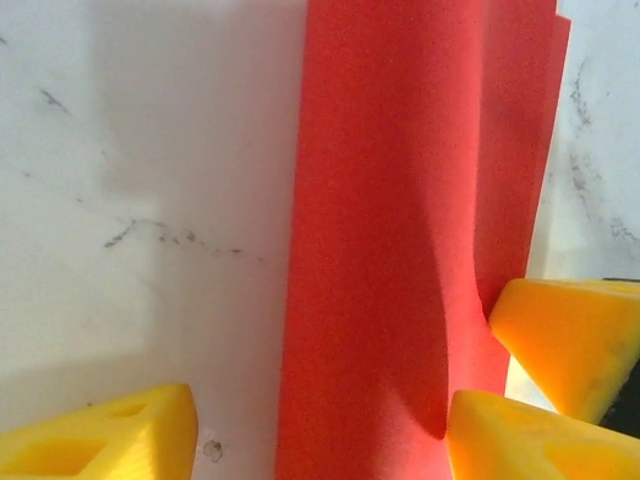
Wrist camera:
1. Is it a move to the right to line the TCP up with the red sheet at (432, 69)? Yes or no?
Yes.
